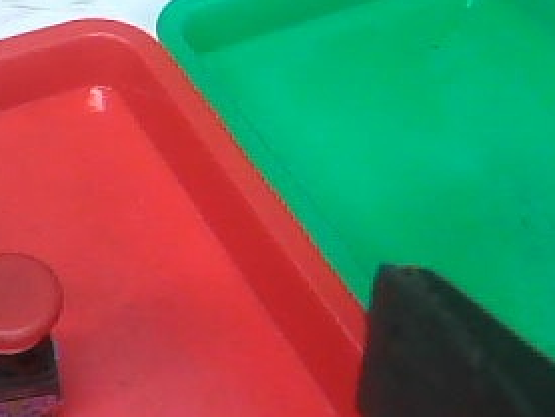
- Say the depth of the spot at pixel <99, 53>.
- 0.504 m
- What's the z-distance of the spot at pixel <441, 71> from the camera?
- 0.576 m
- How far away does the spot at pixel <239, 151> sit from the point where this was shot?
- 0.469 m
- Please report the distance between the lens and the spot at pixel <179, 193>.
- 0.480 m
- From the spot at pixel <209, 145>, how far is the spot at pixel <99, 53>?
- 0.088 m
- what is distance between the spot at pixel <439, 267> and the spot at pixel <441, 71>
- 0.140 m
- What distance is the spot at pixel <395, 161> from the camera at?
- 0.523 m
